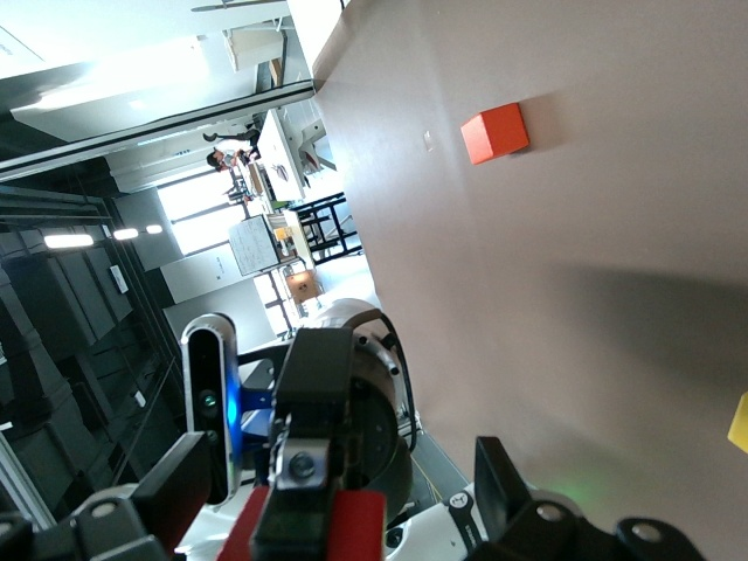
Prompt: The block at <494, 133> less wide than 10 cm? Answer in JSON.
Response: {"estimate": true}

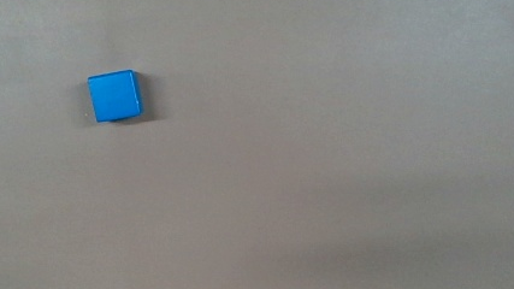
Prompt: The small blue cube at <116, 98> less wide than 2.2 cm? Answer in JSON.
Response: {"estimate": false}

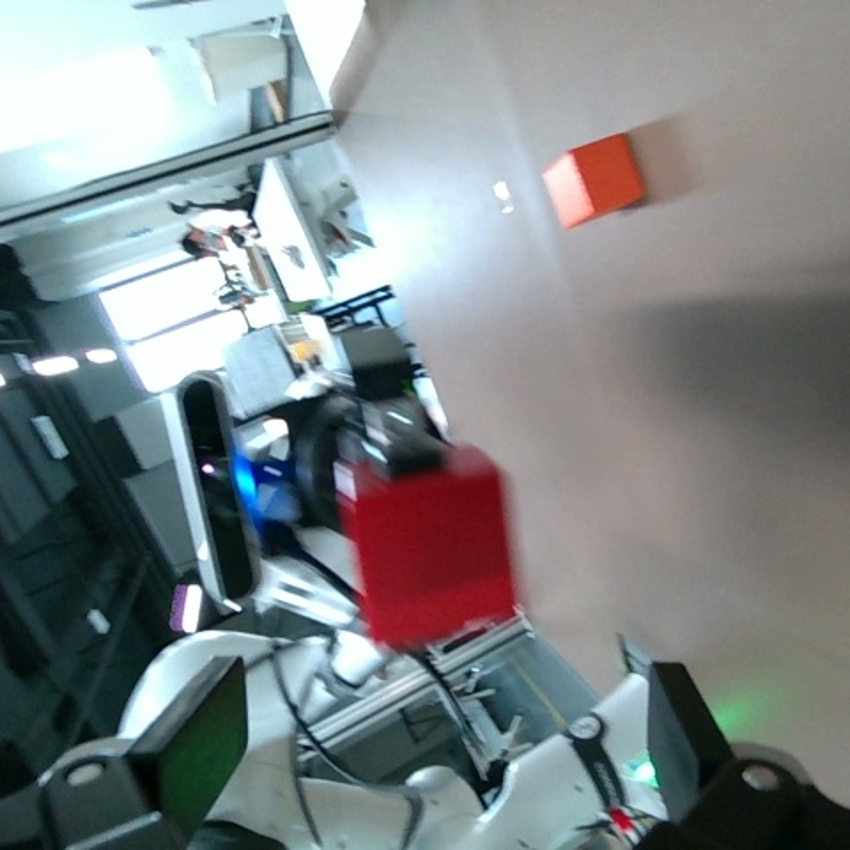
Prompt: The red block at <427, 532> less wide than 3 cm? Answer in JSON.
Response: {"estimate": false}

